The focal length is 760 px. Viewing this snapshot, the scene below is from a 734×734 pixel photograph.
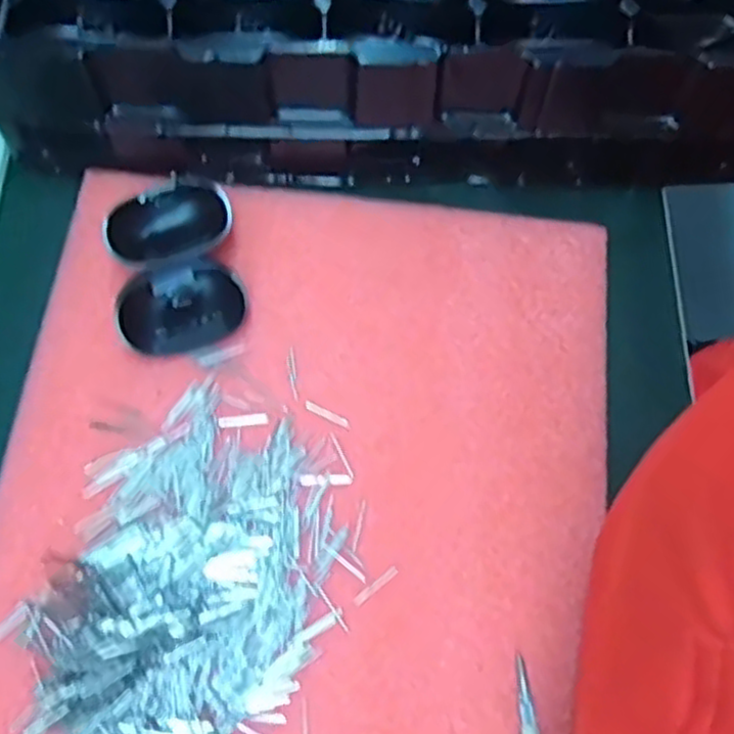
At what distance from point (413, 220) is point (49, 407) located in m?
0.194

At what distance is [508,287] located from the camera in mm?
371

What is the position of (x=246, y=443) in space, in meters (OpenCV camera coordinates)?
(-0.053, 0.034, 0.337)

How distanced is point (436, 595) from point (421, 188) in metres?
0.207

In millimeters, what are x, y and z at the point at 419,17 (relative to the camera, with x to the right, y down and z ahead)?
(25, -168, 366)

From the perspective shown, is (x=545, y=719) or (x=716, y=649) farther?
(x=545, y=719)

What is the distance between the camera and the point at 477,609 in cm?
31.3

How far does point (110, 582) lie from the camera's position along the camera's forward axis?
1.029 feet

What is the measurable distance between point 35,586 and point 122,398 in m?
0.086

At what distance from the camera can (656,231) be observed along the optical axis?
400 millimetres

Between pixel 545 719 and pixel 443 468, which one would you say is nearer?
pixel 545 719

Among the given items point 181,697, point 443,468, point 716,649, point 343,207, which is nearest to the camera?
point 716,649

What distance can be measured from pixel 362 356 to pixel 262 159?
0.119 metres

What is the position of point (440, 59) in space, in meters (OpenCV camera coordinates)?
(0.032, -0.135, 0.333)

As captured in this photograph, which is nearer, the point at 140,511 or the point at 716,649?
the point at 716,649

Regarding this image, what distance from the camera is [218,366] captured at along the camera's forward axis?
35.0cm

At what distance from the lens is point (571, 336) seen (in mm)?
361

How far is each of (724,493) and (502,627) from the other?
0.131 metres

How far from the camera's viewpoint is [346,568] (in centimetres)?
31.8

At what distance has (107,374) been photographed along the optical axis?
349 mm

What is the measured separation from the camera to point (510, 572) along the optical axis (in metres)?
0.320

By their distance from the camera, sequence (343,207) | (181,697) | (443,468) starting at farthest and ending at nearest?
(343,207) > (443,468) > (181,697)

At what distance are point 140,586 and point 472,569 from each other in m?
0.138
